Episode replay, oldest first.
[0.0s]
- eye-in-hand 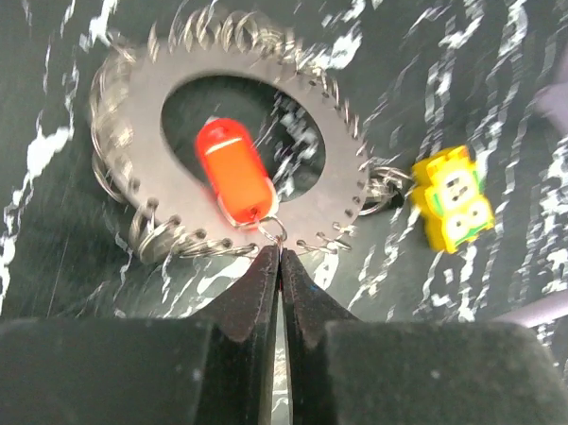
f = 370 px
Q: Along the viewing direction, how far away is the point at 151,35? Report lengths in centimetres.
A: 20cm
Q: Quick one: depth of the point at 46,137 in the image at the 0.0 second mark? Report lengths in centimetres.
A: 19cm
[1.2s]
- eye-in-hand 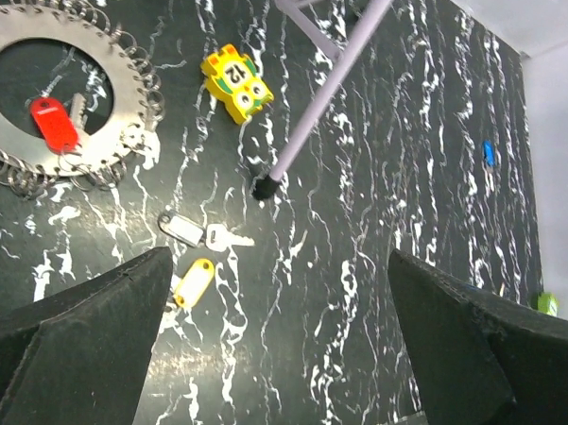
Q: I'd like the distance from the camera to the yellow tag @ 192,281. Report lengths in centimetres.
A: 34cm
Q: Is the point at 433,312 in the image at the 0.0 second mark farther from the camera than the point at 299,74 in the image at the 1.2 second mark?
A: No
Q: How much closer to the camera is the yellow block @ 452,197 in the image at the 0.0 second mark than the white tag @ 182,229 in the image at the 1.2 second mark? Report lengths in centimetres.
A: 7cm
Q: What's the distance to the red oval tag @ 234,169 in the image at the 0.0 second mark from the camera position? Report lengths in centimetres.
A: 18cm
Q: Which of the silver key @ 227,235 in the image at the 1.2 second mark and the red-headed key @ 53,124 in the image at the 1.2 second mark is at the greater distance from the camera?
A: The silver key
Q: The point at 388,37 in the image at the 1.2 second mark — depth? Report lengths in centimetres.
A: 56cm
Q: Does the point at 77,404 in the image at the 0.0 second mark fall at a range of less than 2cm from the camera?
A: No
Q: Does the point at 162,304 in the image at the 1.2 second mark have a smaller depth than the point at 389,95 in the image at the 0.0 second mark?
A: Yes
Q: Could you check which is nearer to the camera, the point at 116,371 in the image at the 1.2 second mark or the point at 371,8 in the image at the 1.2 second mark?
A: The point at 116,371 in the image at the 1.2 second mark
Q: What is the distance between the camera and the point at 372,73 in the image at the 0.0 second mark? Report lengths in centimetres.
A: 26cm
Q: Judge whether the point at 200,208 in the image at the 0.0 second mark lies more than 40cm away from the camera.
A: No
